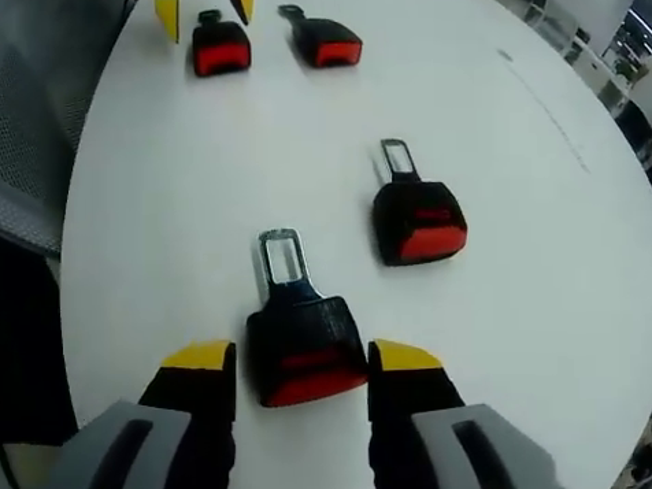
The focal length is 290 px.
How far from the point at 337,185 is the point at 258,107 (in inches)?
3.67

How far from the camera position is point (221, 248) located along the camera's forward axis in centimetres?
15.5

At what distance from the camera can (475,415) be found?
0.056 m

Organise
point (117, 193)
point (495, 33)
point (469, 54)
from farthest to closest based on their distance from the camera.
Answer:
1. point (495, 33)
2. point (469, 54)
3. point (117, 193)

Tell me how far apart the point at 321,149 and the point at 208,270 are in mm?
115

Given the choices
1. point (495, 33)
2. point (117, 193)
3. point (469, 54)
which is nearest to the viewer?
point (117, 193)

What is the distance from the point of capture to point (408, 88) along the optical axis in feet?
0.869

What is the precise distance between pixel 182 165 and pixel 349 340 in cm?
15.0

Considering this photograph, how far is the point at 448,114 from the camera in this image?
261 millimetres

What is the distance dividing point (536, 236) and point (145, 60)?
422mm

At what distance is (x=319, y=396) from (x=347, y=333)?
0.100 ft

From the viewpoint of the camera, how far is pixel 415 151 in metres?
0.223

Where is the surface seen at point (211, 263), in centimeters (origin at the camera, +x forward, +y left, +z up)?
(15.0, 6.2, -1.1)

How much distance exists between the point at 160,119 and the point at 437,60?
346 mm

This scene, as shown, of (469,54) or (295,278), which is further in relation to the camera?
(469,54)

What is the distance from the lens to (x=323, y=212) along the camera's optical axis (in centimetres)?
17.9

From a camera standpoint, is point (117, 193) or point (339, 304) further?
point (117, 193)

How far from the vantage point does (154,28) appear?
23.9 centimetres

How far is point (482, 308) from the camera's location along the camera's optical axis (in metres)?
0.177

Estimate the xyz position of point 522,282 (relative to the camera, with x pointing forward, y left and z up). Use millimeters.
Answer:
(195, -161, -34)

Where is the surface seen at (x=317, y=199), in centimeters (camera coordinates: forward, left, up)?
(18.2, 0.5, 2.9)

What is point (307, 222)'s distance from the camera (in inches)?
6.86
